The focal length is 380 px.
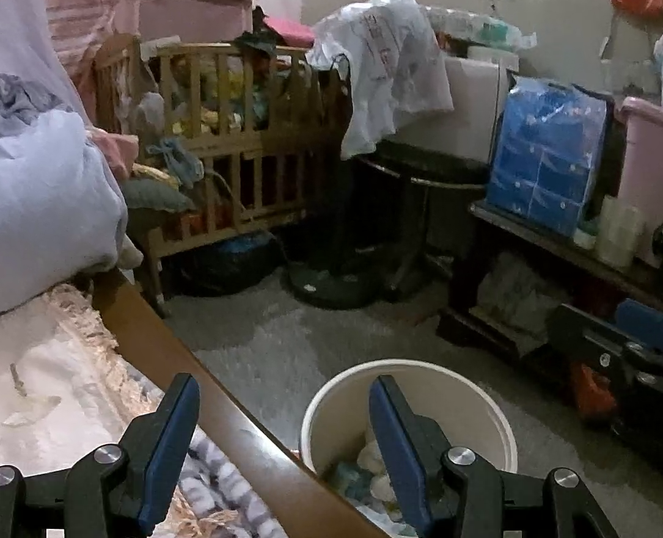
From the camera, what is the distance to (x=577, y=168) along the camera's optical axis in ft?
2.492

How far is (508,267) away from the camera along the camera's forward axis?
100.4cm

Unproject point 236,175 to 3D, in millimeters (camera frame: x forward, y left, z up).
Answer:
(1130, 291, 297)

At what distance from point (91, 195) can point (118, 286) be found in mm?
141

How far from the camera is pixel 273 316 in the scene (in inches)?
47.21

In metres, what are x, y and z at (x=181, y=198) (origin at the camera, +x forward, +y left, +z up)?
(0.620, 0.262, 0.129)

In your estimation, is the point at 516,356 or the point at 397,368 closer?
the point at 397,368

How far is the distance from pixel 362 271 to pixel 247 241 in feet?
1.458

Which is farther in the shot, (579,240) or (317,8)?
(317,8)

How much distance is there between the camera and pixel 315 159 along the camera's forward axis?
1345 mm

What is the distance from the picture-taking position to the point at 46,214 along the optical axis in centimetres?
33.0

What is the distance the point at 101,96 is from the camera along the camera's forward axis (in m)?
1.106

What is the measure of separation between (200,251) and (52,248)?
83.9cm

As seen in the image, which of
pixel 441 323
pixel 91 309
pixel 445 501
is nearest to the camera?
pixel 445 501

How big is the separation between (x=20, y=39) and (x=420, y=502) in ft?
2.386

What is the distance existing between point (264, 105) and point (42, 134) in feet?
2.683

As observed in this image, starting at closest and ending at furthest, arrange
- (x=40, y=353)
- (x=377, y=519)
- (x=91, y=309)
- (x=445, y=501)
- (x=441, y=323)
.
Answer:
(x=445, y=501) → (x=40, y=353) → (x=91, y=309) → (x=377, y=519) → (x=441, y=323)

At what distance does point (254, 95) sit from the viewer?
1.069 meters

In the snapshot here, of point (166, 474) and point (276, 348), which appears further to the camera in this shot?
point (276, 348)

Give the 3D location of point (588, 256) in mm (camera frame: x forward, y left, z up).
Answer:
(763, -633, 40)

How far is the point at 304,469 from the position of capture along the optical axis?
26.4 cm

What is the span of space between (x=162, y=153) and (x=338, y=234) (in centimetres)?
68.0

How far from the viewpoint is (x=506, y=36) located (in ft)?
3.230
